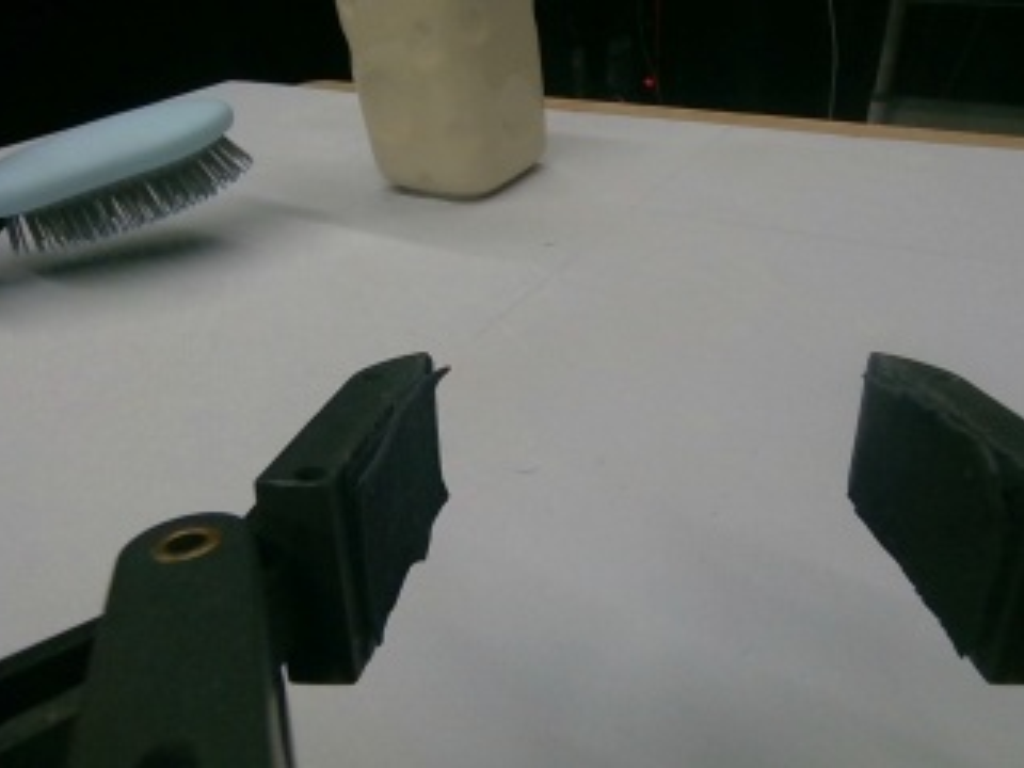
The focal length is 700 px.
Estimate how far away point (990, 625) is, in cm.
7.5
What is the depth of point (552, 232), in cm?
33.8
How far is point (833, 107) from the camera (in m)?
1.56
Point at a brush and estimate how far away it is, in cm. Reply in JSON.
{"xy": [132, 168], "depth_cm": 30.3}
